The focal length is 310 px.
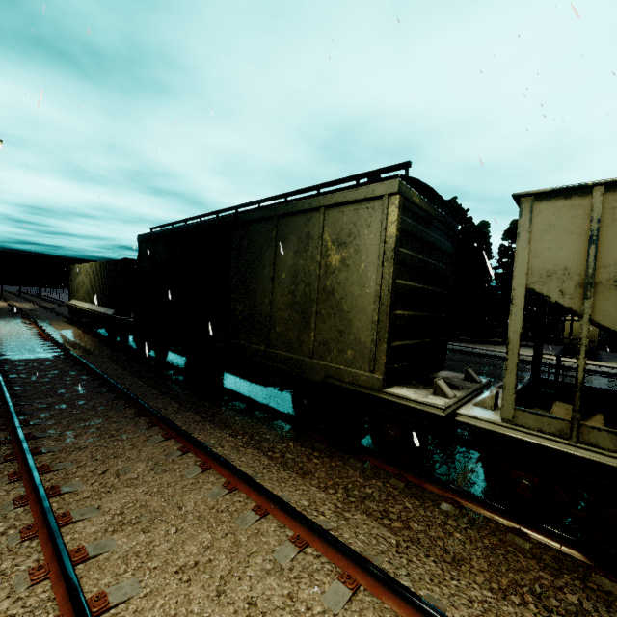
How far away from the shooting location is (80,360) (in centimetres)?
1054

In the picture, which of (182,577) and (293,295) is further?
(293,295)

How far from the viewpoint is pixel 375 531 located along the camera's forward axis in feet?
12.9

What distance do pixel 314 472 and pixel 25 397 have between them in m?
7.17

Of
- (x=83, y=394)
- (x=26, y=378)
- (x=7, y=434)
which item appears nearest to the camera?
(x=7, y=434)

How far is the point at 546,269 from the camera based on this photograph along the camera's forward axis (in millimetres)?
3656

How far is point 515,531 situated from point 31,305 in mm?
46646

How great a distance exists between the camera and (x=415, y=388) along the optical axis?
5.29 meters

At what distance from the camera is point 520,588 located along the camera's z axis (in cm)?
327

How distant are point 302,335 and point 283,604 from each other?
4.01 m

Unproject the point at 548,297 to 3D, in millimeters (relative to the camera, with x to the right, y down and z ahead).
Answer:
(2823, -131, 3635)

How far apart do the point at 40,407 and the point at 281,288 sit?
5981 millimetres

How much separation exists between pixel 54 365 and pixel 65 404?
14.2 ft

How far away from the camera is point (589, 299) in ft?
11.0

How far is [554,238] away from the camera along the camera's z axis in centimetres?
361

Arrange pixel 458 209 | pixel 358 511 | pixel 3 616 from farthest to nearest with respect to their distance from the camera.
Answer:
1. pixel 458 209
2. pixel 358 511
3. pixel 3 616

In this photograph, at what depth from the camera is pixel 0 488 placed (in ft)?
13.4

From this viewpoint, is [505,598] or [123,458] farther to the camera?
[123,458]

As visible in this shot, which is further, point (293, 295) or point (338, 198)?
point (293, 295)

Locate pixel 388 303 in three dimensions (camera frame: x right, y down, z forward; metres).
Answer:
(1.27, -0.08, 4.94)

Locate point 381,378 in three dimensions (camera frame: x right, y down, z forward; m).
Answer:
(1.17, 1.12, 4.96)

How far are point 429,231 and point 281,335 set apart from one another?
11.9 ft

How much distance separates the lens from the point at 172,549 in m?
3.34
